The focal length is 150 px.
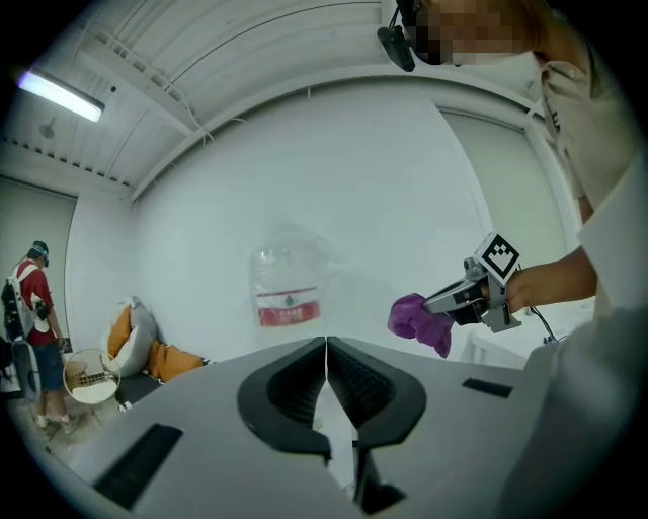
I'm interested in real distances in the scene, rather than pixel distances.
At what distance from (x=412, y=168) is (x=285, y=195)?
0.794 meters

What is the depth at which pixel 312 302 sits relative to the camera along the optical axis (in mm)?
492

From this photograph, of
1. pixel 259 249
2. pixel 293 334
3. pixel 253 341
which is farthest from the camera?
pixel 253 341

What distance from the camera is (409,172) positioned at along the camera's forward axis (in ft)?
2.461

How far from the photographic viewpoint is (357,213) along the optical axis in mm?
795

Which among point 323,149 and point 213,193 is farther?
point 213,193

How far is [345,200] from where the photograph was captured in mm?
814

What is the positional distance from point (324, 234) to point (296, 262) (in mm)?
374

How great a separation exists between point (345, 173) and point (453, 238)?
0.710 m

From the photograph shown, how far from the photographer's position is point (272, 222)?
35.21 inches

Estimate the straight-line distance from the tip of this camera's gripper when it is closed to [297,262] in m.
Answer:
0.396

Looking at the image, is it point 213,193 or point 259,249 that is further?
point 213,193

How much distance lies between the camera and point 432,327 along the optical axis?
9.23 inches

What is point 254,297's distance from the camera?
0.479 m

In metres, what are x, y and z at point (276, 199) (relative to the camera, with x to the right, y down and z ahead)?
(-0.296, -0.390, 0.906)

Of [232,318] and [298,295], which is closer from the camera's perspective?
[298,295]

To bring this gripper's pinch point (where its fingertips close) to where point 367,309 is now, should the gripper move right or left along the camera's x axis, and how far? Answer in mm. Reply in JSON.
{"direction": "right", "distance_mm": 213}

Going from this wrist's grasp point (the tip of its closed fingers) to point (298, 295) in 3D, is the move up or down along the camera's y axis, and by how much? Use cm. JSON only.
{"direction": "down", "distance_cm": 5.6}

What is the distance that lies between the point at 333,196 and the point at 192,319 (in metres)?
1.417

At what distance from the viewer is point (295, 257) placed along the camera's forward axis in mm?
490

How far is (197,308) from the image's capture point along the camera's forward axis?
96.7cm

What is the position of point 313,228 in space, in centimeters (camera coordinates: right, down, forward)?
(-5.8, -17.9, 83.9)

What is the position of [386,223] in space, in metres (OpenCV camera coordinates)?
(0.330, -0.196, 0.759)

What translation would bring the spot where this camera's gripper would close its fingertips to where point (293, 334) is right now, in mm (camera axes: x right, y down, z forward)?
(-102, 174, 330)

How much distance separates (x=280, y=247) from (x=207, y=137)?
1.813 meters

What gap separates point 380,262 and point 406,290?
198 millimetres

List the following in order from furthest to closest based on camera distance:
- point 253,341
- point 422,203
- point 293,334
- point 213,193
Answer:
point 213,193
point 253,341
point 422,203
point 293,334
